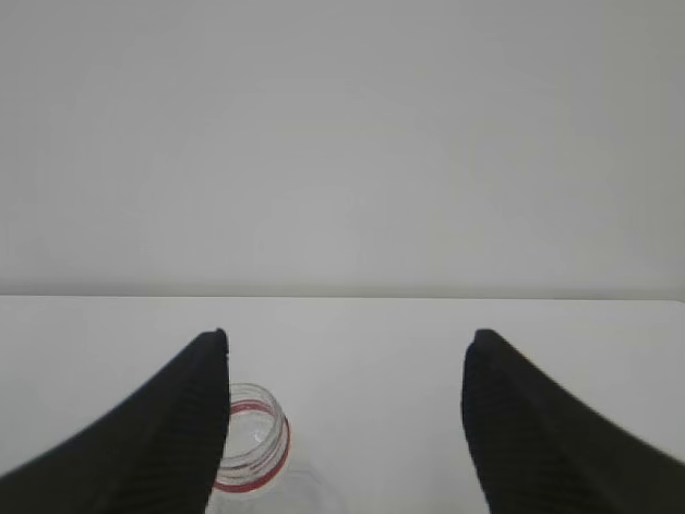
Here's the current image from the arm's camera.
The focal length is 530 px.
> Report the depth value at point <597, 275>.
Approximately 48.7 cm.
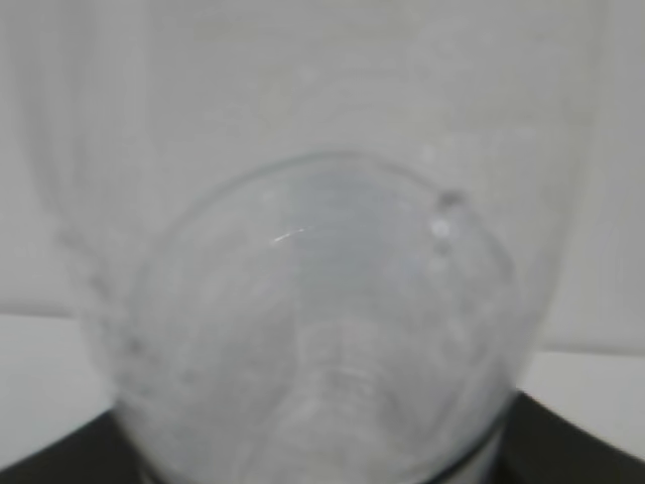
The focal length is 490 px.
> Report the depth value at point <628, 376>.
Approximately 37.9 cm.
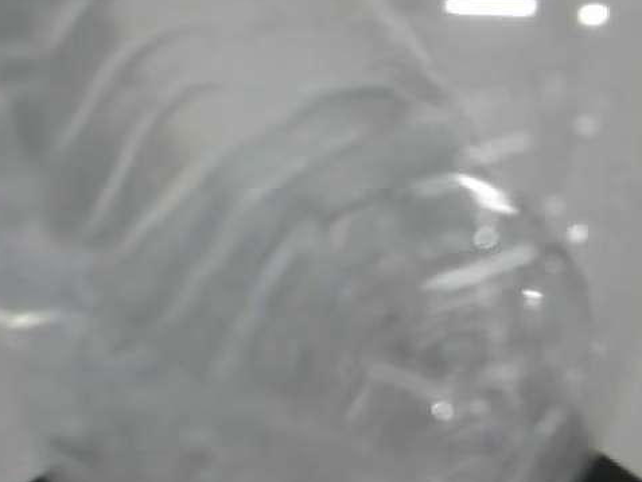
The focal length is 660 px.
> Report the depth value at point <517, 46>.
Approximately 30.6 cm.
